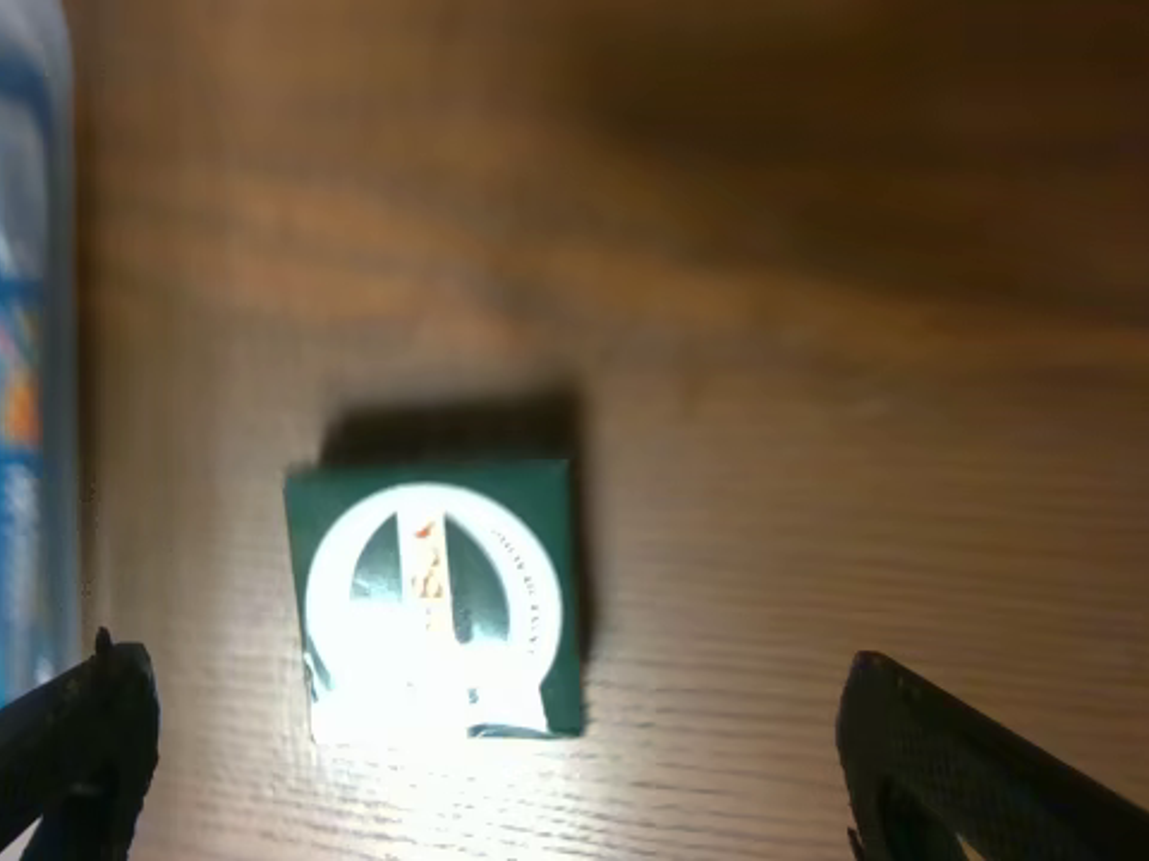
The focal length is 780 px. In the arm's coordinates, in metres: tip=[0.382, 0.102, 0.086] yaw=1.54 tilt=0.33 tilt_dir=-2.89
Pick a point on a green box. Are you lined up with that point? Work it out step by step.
Green box: at (432, 546)
Where the gripper would land: (530, 551)
Offset right in the image ≈ -0.021 m
Offset up in the image ≈ 0.001 m
Image right, in the arm's axes = (cos(yaw), sin(yaw)) = (cos(1.54), sin(1.54)) = (0.031, 1.000)
Image up, in the arm's axes = (-sin(yaw), cos(yaw)) = (-1.000, 0.031)
Move = offset right × image right + offset up × image up = -0.021 × (0.031, 1.000) + 0.001 × (-1.000, 0.031) = (-0.002, -0.021) m
Target = tip + move = (0.382, 0.102) + (-0.002, -0.021) = (0.380, 0.081) m
Distance to move = √((-0.002)² + (-0.021)²) = 0.021 m
Lined up (within 0.02 m)? 0.021 ≥ 0.02, so no
